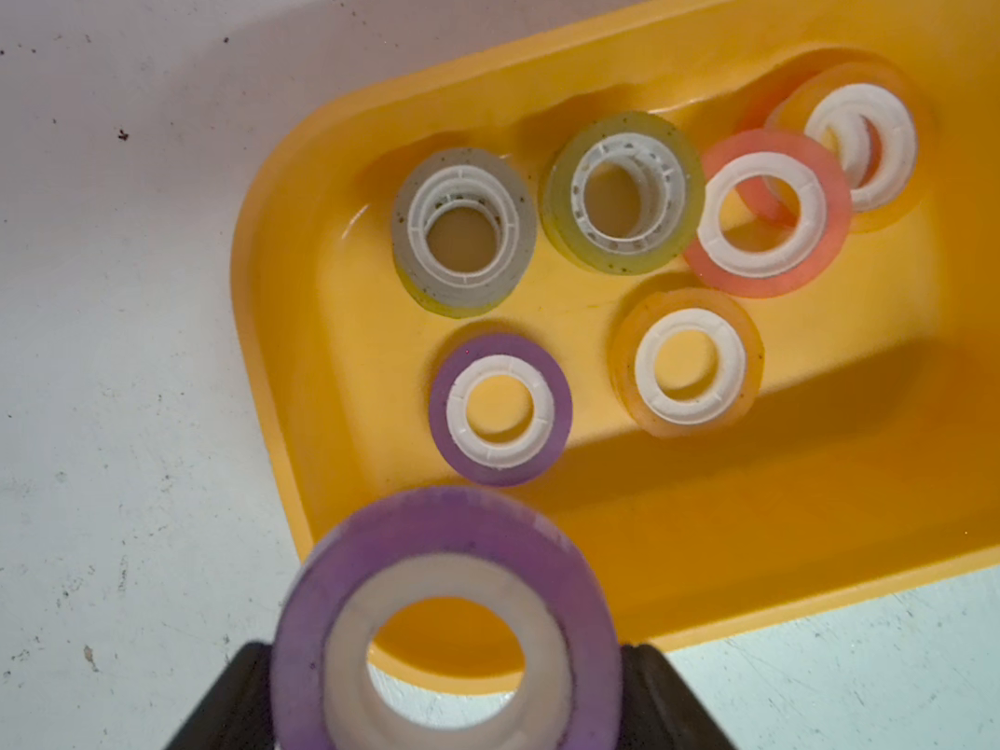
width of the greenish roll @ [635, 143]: 1.9 inches
